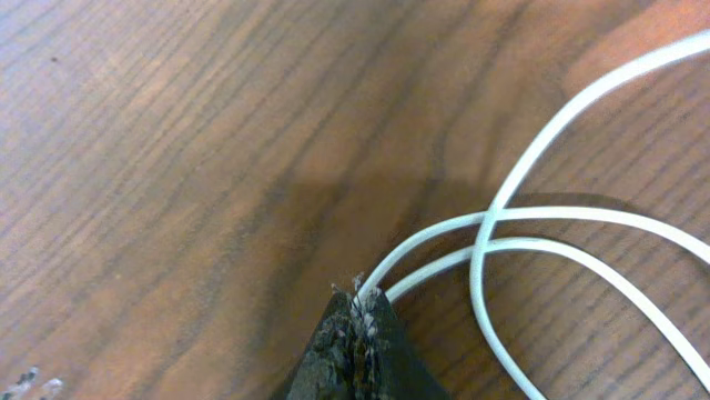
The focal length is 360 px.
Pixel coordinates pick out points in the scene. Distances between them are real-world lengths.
Point (464, 210) and point (501, 139) are 25 millimetres apart.
From where the picture was taken, point (464, 210) is about 105 millimetres away.
Point (443, 117) has a depth from the camera of 114 millimetres.
The camera sees point (403, 118) at a depth of 118 millimetres.
Seen from the camera, point (226, 146) lies at a depth of 133 millimetres.
The camera is separated from point (501, 139) by 108 millimetres.
Point (690, 29) is at a depth of 102 millimetres.
